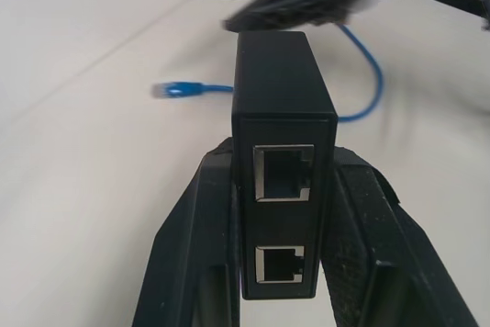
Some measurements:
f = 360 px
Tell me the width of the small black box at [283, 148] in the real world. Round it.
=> Maybe 2 cm.
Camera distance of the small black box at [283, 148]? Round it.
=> 7 cm, roughly.
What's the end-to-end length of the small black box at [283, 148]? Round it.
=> Best guess, 7 cm.
